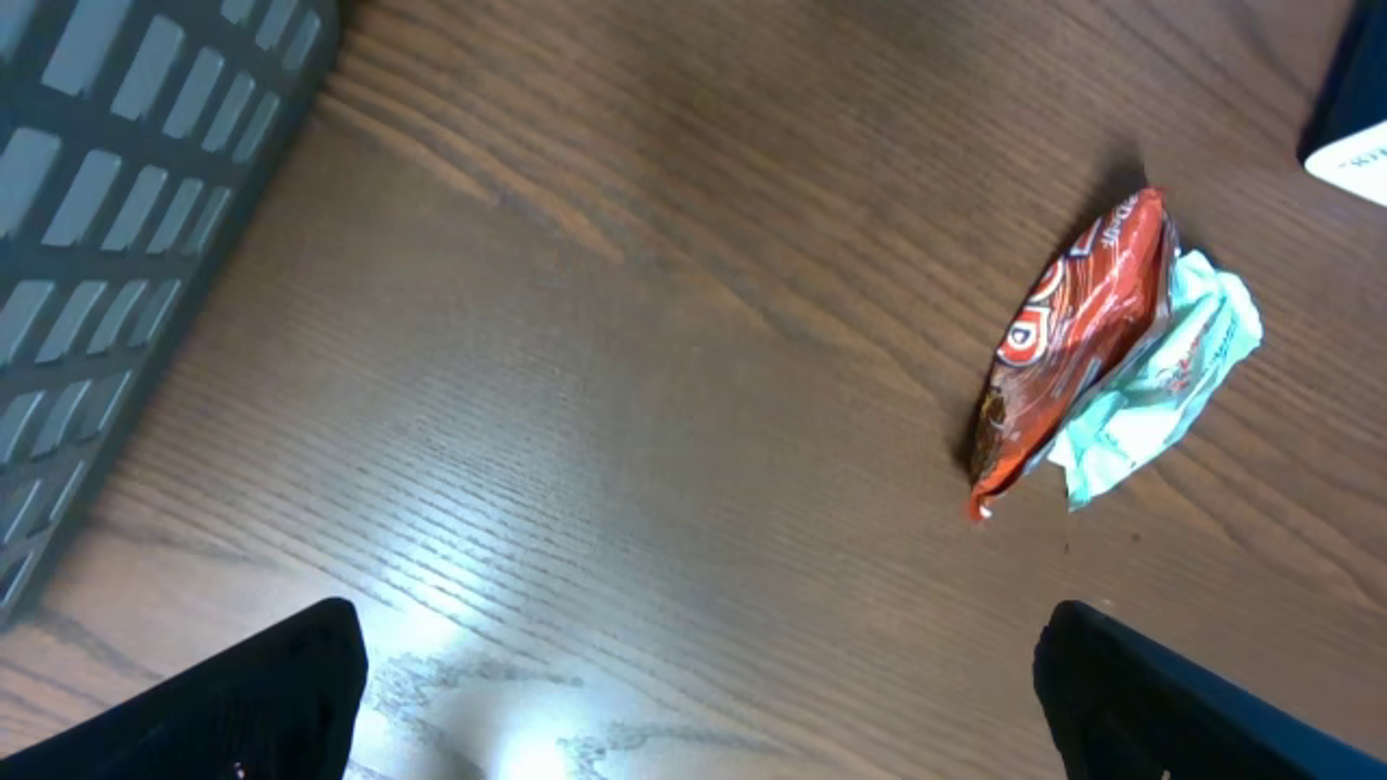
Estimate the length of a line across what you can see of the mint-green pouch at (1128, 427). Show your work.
Real size ~ 12.5 cm
Opposite edges: (1072, 508), (1234, 278)
Apparent size = sqrt((1234 - 1072)**2 + (508 - 278)**2) = 281 px
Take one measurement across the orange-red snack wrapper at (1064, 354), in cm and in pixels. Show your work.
Real size ~ 4.7 cm
Opposite edges: (1020, 312), (1097, 385)
Apparent size = sqrt((1097 - 1020)**2 + (385 - 312)**2) = 106 px
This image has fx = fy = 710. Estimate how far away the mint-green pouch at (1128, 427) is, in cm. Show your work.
Distance = focal length * real size / apparent size = 710 * 12.5 / 281 = 31.6 cm
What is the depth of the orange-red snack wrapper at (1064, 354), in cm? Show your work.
Distance = focal length * real size / apparent size = 710 * 4.7 / 106 = 31.5 cm
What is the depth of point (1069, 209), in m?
0.334
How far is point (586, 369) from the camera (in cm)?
31.3
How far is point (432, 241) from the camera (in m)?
0.301
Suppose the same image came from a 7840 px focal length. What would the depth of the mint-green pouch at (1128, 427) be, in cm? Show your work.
Distance = focal length * real size / apparent size = 7840 * 12.5 / 281 = 348.8 cm
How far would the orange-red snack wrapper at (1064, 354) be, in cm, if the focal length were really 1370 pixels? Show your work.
Distance = focal length * real size / apparent size = 1370 * 4.7 / 106 = 60.7 cm
